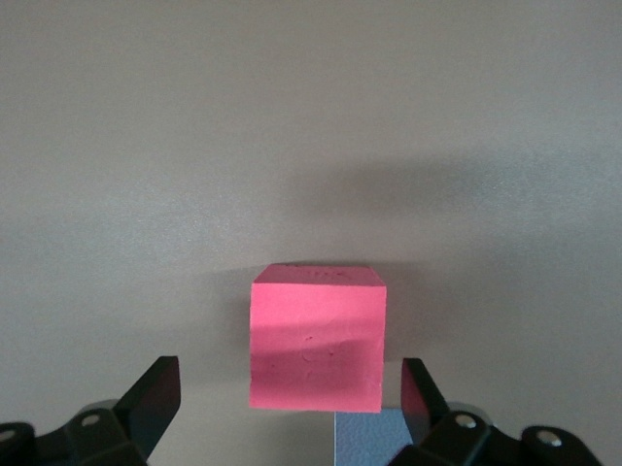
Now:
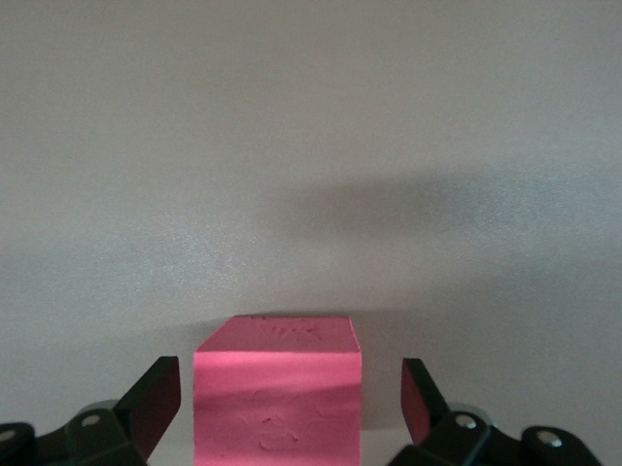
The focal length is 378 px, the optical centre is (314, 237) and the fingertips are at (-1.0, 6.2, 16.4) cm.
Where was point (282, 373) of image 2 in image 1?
[322, 301]
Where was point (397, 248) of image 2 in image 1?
[411, 213]
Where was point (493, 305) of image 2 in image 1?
[493, 260]
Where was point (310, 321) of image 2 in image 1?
[337, 269]
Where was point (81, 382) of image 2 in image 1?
[139, 317]
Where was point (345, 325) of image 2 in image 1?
[368, 271]
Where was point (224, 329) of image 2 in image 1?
[267, 271]
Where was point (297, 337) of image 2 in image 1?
[331, 277]
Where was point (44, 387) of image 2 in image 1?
[108, 321]
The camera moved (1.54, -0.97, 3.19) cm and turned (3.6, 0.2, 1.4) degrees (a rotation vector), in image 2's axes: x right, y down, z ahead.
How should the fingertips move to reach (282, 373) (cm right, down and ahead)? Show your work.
In image 1: (322, 301)
Lens distortion: small
Without the rotation = (322, 301) rotated by (-3.6, -0.2, -1.4) degrees = (323, 326)
Disparity in y = 326 - 373 = -47 px
Pixels from centre = 326 - 237 = 89 px
Depth = (focal length × move down - pixels from centre × move ahead) / disparity = (378 × (-0.97) - 89 × 3.19) / (-47) = (-366.66 - 283.91) / (-47) = -650.57 / (-47) = 13.8 cm
Right of the camera = (x - centre x) × depth / focal length = (282 - 314) × 13.8 / 378 = -1.2 cm
Down from the camera = (y - centre y) × depth / focal length = (373 - 237) × 13.8 / 378 = 5.0 cm
Offset = (right, down, depth) - fingertips = (-1.2, 5.0, 13.8) - (-1.0, 6.2, 16.4) = (-0.2, -1.2, -2.6) cm
Between the fingers? maybe
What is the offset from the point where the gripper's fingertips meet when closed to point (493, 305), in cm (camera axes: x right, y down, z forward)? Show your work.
In image 1: (493, 260)
Lens distortion: small
Without the rotation = (493, 260) rotated by (-3.6, -0.2, -1.4) degrees = (493, 280)
Disparity in y = 280 - 305 = -25 px
Pixels from centre = 280 - 237 = 43 px
Depth = (focal length × move down - pixels from centre × move ahead) / disparity = (378 × (-0.97) - 43 × 3.19) / (-25) = (-366.66 - 137.17) / (-25) = -503.83 / (-25) = 20.2 cm
Right of the camera = (x - centre x) × depth / focal length = (493 - 314) × 20.2 / 378 = 9.6 cm
Down from the camera = (y - centre y) × depth / focal length = (305 - 237) × 20.2 / 378 = 3.6 cm
Offset = (right, down, depth) - fingertips = (9.6, 3.6, 20.2) - (-1.0, 6.2, 16.4) = (10.6, -2.6, 3.8) cm
Between the fingers? no
